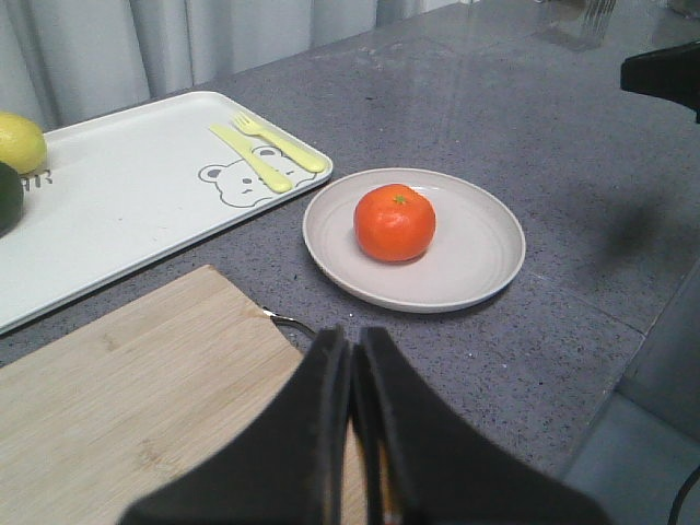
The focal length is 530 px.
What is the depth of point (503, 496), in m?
0.06
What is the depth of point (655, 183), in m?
0.61
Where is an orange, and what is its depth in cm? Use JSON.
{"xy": [395, 218], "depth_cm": 44.7}
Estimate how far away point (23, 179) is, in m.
0.55
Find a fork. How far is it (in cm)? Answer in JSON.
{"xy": [312, 163], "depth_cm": 59.3}
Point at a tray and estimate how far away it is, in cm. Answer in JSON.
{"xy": [139, 183], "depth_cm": 55.7}
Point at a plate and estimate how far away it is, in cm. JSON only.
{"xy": [475, 256], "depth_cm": 49.2}
